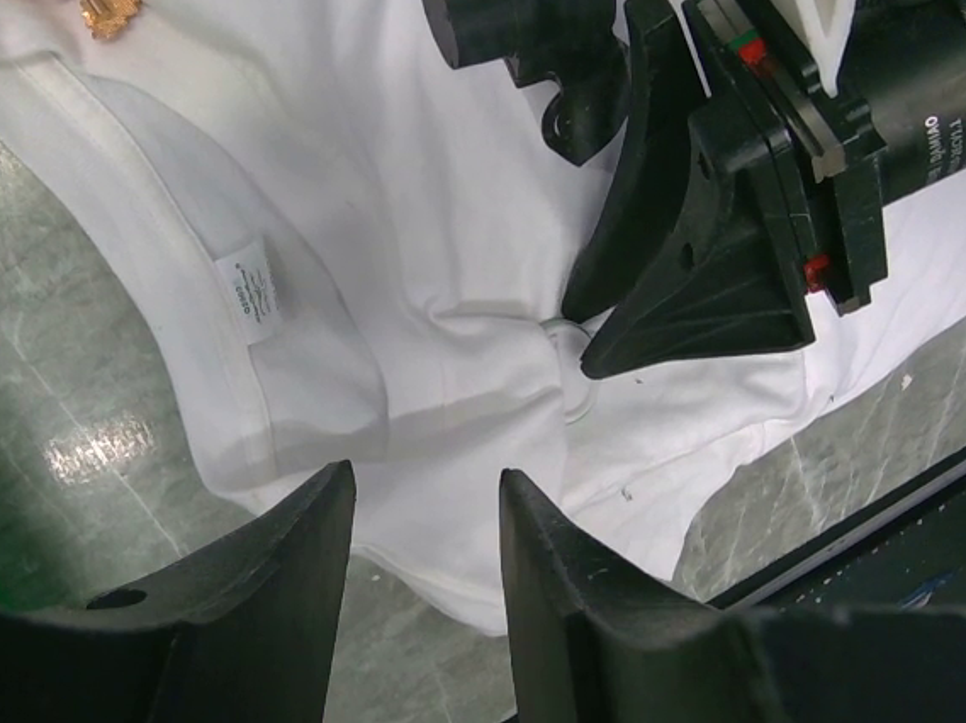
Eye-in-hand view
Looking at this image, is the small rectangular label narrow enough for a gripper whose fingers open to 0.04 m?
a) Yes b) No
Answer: a
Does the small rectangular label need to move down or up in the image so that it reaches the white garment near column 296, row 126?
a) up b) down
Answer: a
